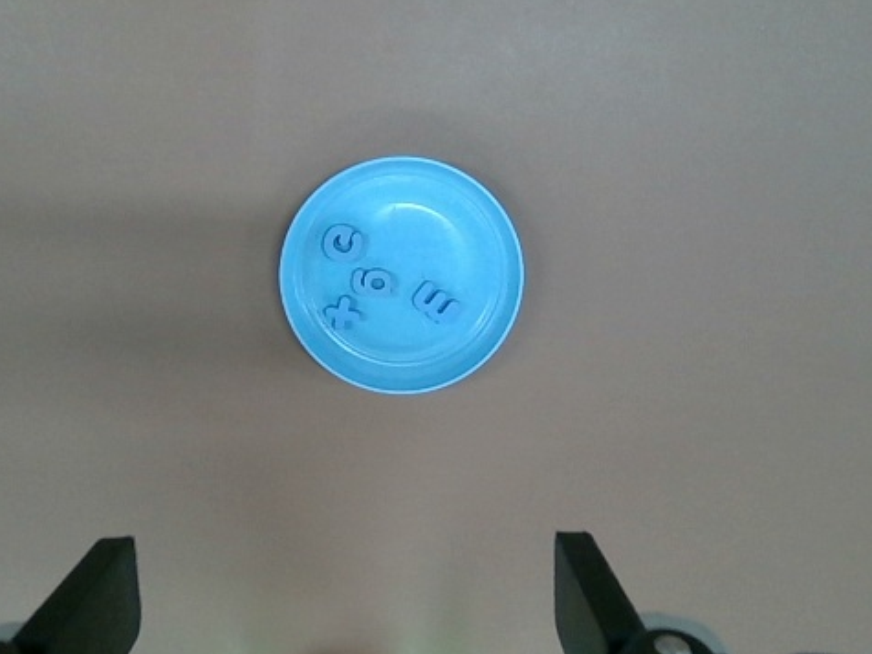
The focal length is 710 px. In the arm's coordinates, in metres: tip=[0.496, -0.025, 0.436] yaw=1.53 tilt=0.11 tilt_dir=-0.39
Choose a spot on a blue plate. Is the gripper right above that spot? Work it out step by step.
Blue plate: at (402, 253)
Going straight down, the gripper lands at: (394, 243)
Error right in the picture: about 0.006 m
Error up in the picture: about -0.009 m
Picture right, in the arm's axes = (cos(yaw), sin(yaw)) = (cos(1.53), sin(1.53)) = (0.041, 0.999)
Picture up, in the arm's axes = (-sin(yaw), cos(yaw)) = (-0.999, 0.041)
Move = error right * picture right + error up * picture up = 0.006 * (0.041, 0.999) + (-0.009) * (-0.999, 0.041) = (0.009, 0.006) m
Target = tip + move = (0.496, -0.025) + (0.009, 0.006) = (0.505, -0.019) m
Distance to move = sqrt(0.009^2 + 0.006^2) = 0.011 m
Lined up (within 0.02 m)? 0.011 < 0.02, so yes
